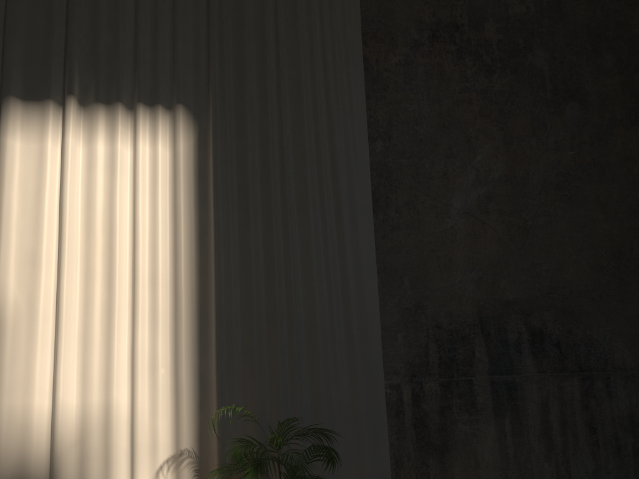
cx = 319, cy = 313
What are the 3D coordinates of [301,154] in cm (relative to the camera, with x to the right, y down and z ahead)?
(-18, -162, 561)

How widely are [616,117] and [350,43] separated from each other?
326 cm

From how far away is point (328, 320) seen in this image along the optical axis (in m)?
5.35

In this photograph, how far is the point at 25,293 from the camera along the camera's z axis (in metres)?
4.98

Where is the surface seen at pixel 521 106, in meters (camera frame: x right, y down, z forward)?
(2.32, -2.38, 6.30)

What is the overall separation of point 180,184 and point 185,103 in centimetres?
88

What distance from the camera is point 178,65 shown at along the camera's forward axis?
555 centimetres

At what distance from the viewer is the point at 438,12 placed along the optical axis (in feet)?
20.8

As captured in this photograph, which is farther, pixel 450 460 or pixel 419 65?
pixel 419 65

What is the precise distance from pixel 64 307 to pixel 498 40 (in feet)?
18.3

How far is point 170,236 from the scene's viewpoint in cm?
529

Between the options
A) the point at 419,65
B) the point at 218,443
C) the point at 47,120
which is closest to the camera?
the point at 218,443

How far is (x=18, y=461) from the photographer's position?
471 cm

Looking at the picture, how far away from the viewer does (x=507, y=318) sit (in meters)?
5.81

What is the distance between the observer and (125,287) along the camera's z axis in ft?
16.9

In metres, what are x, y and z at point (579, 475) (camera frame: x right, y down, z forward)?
(2.67, 1.66, 5.62)

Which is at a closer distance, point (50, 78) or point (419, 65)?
point (50, 78)

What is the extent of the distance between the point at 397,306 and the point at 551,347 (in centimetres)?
173

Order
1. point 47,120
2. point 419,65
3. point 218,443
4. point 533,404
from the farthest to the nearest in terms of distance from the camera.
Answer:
point 419,65, point 533,404, point 47,120, point 218,443

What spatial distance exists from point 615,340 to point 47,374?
5755mm

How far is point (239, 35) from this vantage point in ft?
18.8

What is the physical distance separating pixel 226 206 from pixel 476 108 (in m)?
3.08

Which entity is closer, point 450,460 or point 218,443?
point 218,443
